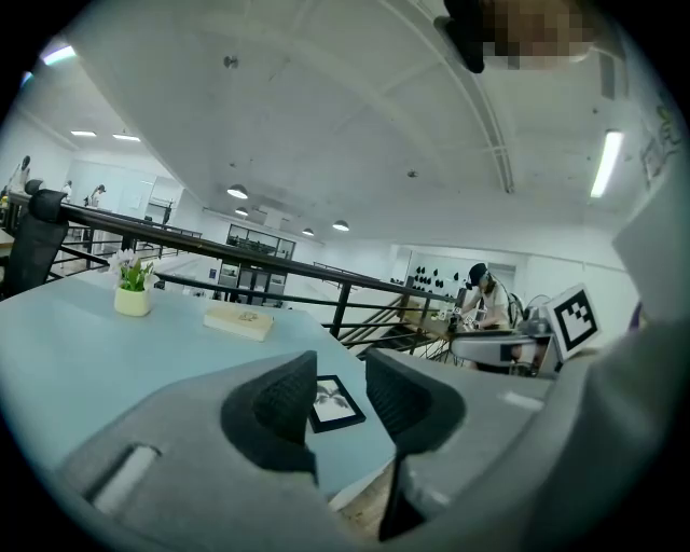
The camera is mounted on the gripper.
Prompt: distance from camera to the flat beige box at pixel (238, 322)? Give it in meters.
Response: Approx. 0.457 meters.

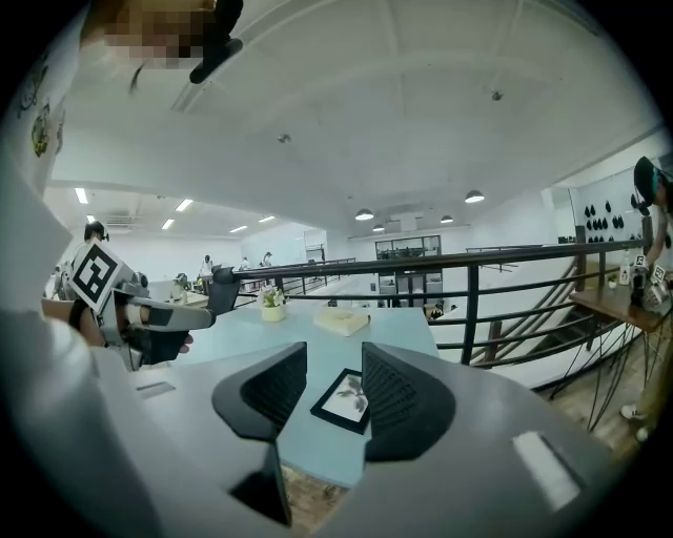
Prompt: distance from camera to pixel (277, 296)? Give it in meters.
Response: Approx. 0.769 meters.

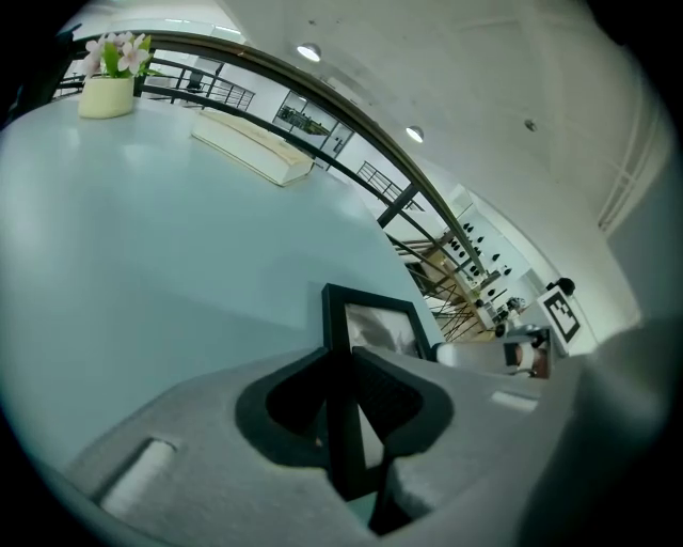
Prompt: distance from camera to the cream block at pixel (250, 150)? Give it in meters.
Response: Approx. 0.198 meters.

